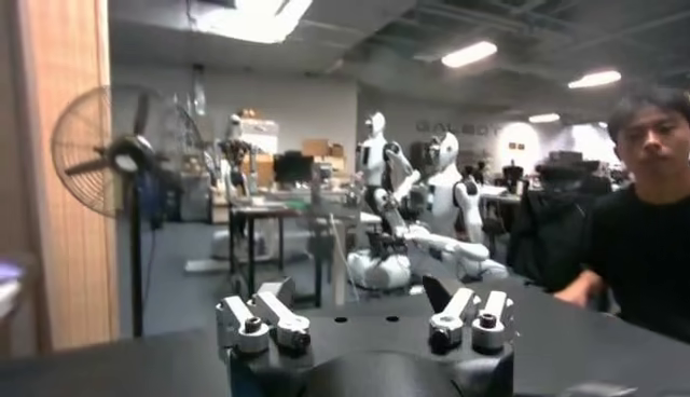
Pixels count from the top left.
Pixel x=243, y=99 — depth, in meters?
6.858 meters.

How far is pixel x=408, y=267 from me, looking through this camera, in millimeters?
3101 millimeters.

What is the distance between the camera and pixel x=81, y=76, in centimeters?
157.8 centimeters.

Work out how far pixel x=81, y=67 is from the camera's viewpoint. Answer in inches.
62.1 inches.

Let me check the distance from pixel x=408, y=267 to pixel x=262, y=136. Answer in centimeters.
483.3 centimeters.

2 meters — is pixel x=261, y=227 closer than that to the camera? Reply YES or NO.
NO.

